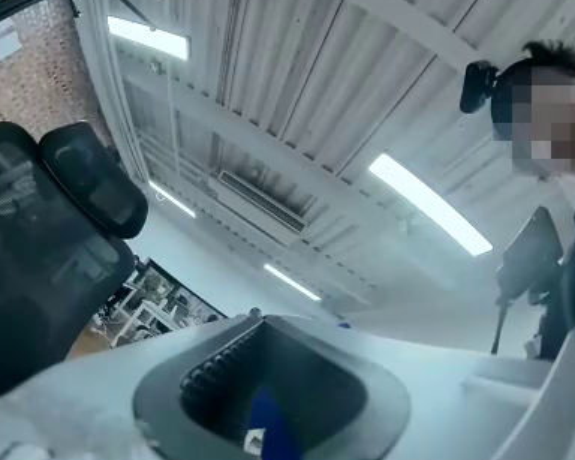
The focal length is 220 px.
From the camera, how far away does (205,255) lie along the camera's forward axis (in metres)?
4.067

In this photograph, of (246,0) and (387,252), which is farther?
(387,252)

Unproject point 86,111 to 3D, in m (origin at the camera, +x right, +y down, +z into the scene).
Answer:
(-2.711, -1.545, 2.071)

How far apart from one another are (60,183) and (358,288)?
3.700m

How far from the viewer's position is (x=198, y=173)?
302.7cm

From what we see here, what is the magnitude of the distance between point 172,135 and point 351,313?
3964 millimetres

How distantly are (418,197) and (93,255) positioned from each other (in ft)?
5.626

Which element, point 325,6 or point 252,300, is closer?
point 325,6

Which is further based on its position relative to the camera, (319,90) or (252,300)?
(252,300)

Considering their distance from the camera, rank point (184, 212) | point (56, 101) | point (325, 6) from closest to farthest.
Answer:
point (325, 6)
point (56, 101)
point (184, 212)

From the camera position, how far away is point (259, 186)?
9.888 ft

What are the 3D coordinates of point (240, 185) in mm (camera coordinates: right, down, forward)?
(-598, -570, 2789)

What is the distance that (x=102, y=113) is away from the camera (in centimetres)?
234.7

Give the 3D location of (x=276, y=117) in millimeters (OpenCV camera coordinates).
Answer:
(-92, -1105, 2049)

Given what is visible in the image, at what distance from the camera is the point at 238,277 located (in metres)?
4.092

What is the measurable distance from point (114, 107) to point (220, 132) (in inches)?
73.33

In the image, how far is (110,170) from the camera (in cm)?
45.8

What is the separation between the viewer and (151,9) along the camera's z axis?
4.304 ft

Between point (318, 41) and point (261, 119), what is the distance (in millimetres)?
987

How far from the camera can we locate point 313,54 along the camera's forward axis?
1.428m

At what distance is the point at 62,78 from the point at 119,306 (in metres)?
3.101

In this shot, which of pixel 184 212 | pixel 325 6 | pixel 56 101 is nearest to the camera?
pixel 325 6

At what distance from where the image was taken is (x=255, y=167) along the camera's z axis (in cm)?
274.8
